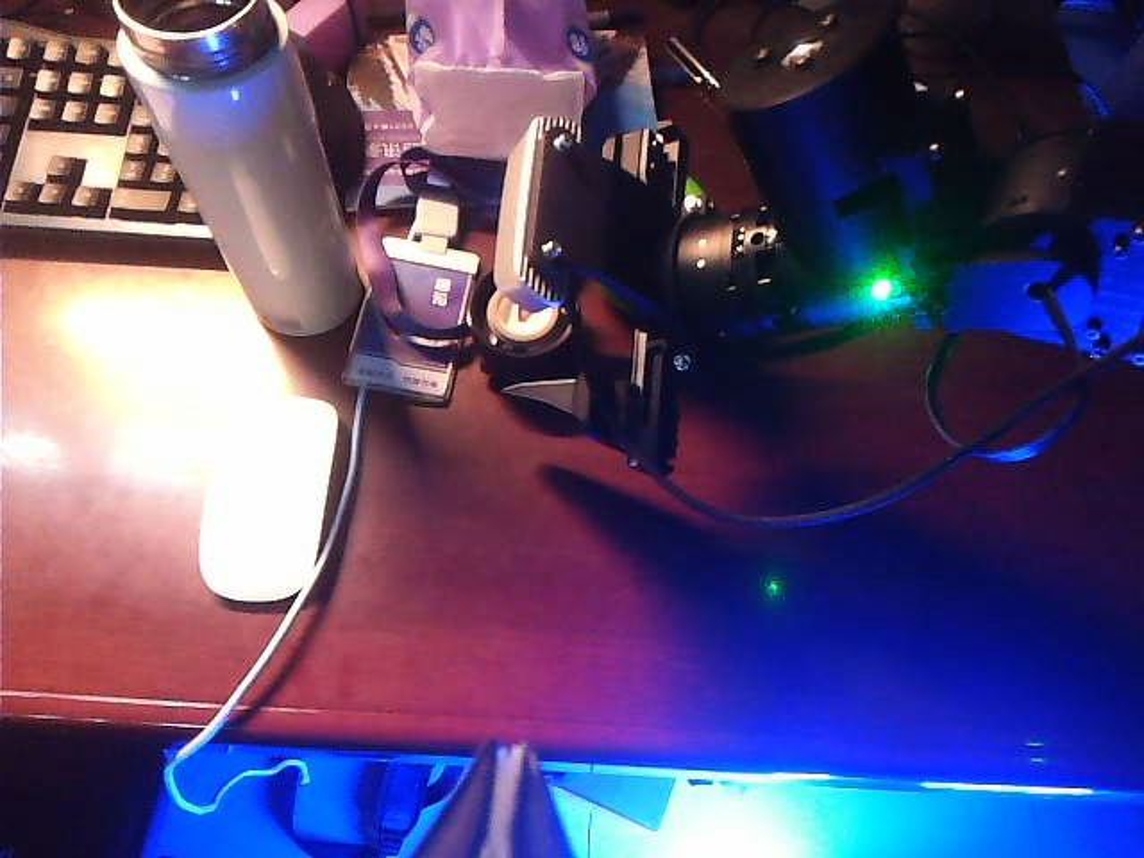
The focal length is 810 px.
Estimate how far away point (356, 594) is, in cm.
41.2
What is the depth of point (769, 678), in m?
0.41
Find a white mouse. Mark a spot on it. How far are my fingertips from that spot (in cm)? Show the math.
Where the fingertips would meet: pixel (507, 756), depth ≈ 9.5 cm
White mouse: pixel (263, 508), depth ≈ 41.7 cm
Ahead = object depth - fingertip depth = 41.7 - 9.5 = 32.2 cm
Right of the fingertips ≈ -15.6 cm
Down from the fingertips ≈ 0.2 cm
Distance = sqrt(ahead^2 + right^2 + down^2) = sqrt(32.2^2 + (-15.6)^2 + 0.2^2) = 35.8 cm
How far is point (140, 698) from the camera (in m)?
0.38
